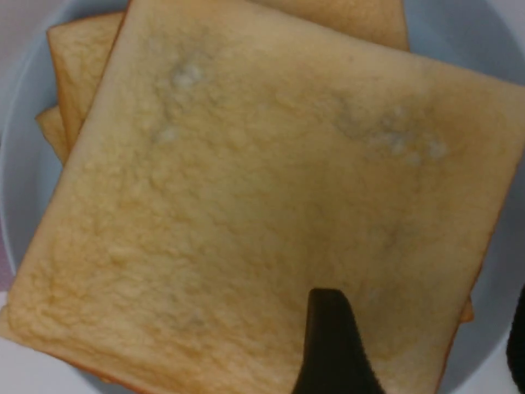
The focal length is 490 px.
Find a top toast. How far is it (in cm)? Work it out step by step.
Position in the image: (257, 180)
Edge pixels: (76, 145), (470, 289)
Apparent span = sqrt((470 - 76)**2 + (289 - 145)**2) = 419 px
Actual span ~ 11.7 cm
Distance = focal length * actual span / apparent span = 490 * 11.7 / 419 = 13.7 cm
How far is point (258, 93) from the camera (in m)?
0.143
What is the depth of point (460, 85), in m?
0.137
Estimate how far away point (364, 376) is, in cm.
7.8
